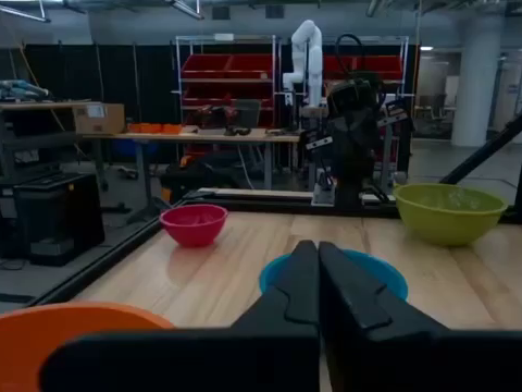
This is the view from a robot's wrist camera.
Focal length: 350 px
Does the red bowl located at (190, 230) have a width larger than 20 cm?
(A) Yes
(B) No
(B) No
Give me the depth of the red bowl located at (190, 230).
(A) 102.4 cm
(B) 57.0 cm
(B) 57.0 cm
